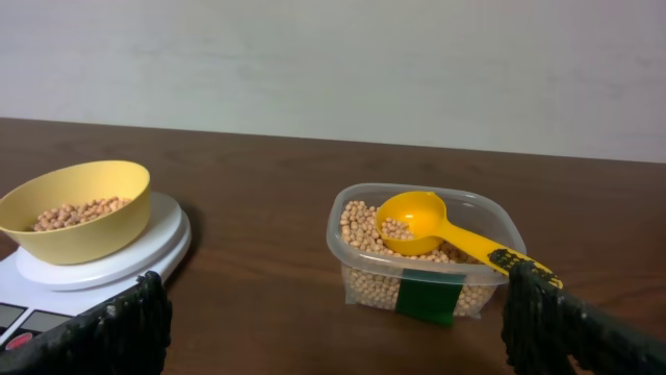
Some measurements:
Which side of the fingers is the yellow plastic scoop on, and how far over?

0.080 m right.

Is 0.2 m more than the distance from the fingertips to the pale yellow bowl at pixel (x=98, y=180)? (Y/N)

N.

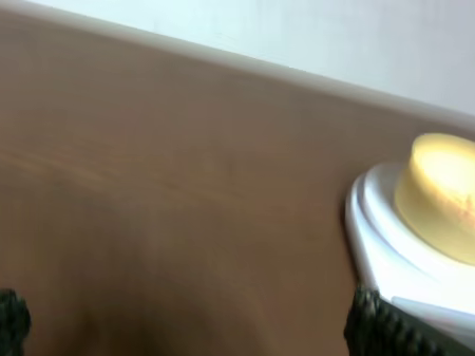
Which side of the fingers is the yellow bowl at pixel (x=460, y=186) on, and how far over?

0.244 m right.

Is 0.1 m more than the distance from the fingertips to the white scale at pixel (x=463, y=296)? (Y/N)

N.

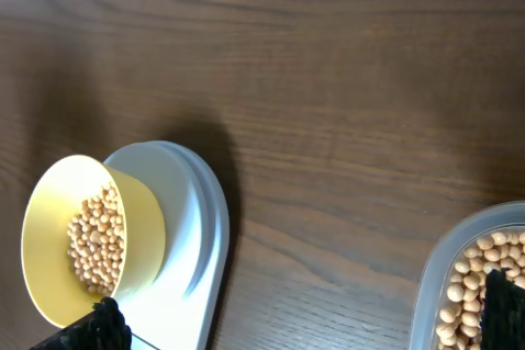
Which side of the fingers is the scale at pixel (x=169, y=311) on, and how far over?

0.096 m left.

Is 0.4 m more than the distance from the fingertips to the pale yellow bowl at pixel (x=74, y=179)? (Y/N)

Y.

